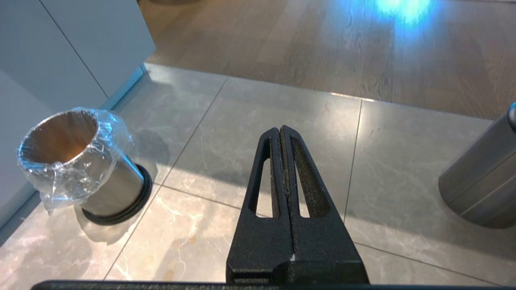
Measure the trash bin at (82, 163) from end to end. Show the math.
Real size ~ 34.8 cm
Opposite edges: (56, 114), (113, 223)
Size in pixels = sqrt((113 - 56)**2 + (223 - 114)**2) = 123 px
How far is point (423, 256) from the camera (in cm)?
67.6
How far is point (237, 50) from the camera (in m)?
1.269
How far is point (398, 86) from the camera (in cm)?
106.4
